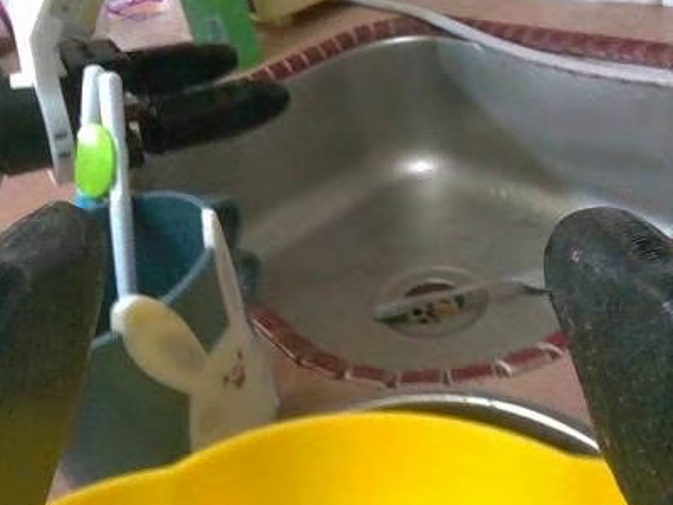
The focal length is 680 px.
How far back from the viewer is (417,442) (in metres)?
0.178

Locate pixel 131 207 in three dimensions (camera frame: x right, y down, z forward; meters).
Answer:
(-0.073, -0.016, 0.235)

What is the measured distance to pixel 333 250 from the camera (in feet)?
2.101

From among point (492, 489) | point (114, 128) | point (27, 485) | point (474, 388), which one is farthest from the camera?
point (474, 388)

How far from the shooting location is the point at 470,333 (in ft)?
1.716

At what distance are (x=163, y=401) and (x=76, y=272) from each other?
114 millimetres

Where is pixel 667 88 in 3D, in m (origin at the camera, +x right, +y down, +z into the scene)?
(0.212, -0.106, 0.442)

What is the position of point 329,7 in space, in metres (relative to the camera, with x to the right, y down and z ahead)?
(-0.007, -0.264, 0.711)

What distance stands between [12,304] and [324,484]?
12.4 cm

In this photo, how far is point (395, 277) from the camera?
59.3 cm

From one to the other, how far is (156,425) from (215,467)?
0.032 metres

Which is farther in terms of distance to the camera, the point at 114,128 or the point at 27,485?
the point at 114,128

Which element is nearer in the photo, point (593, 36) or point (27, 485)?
point (27, 485)

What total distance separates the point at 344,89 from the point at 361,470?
516 millimetres

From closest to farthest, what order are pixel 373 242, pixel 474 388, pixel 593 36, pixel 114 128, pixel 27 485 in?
pixel 27 485 < pixel 114 128 < pixel 474 388 < pixel 593 36 < pixel 373 242

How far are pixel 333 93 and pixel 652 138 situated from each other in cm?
28.7

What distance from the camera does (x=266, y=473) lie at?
0.174 m

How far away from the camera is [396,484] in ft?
0.574

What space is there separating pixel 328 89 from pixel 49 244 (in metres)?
0.581

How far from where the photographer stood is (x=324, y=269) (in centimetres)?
62.2

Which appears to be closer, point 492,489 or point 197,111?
point 492,489

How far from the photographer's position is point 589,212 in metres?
0.097

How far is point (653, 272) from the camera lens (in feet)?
0.256
